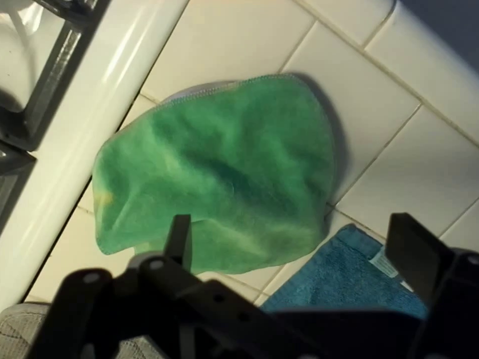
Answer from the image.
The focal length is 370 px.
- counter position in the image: (420,170)
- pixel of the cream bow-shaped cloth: no cream bow-shaped cloth in view
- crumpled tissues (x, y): not in frame
